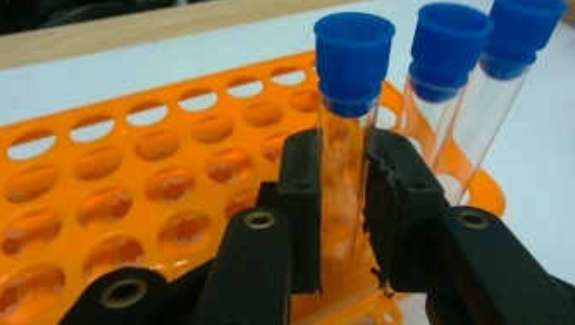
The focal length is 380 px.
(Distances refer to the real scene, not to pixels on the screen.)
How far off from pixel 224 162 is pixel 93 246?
0.172 ft

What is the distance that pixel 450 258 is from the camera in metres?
0.065

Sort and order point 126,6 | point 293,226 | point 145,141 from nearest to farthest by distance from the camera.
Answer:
point 293,226 < point 145,141 < point 126,6

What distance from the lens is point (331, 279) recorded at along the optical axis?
4.00 inches

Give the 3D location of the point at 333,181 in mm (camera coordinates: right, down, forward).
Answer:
(11, 4, 89)

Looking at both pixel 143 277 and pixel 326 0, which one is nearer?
pixel 143 277

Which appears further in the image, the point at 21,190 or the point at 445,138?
the point at 21,190

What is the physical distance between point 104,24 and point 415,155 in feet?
1.186

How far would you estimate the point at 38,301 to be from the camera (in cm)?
11.7

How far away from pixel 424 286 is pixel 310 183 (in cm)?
3.5

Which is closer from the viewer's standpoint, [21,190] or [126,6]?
[21,190]

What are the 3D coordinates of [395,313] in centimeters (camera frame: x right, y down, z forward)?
(4.0, 5.6, 13.7)

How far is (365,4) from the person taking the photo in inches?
13.36

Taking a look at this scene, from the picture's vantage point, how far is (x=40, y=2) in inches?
65.88

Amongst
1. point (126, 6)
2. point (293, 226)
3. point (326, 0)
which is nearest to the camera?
point (293, 226)

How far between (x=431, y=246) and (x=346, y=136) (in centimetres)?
2.9

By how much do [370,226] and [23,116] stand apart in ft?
0.783

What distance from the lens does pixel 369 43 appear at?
67 mm

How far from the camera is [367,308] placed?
0.134 m

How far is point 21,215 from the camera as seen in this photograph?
0.132 m

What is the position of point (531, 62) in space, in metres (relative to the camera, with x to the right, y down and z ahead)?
(0.063, -0.026, 0.092)

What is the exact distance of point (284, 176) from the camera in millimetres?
82
